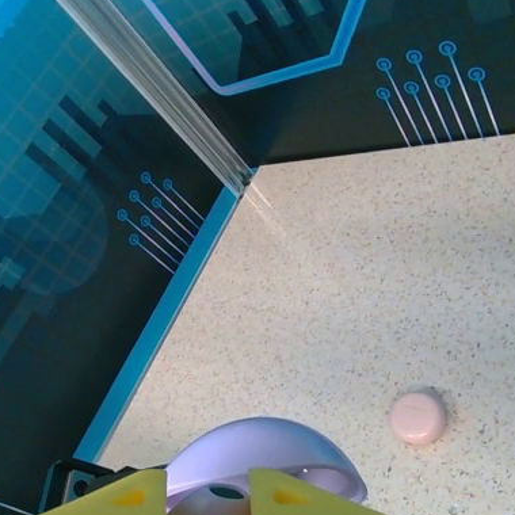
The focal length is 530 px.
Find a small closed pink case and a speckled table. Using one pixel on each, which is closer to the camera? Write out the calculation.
Small closed pink case: at (419, 418), depth ≈ 46.8 cm
Speckled table: at (472, 267), depth ≈ 53.8 cm
Compare the depths: 46.8 < 53.8
Answer: small closed pink case
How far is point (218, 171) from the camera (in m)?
0.918
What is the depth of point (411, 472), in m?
0.466
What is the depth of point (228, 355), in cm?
69.3
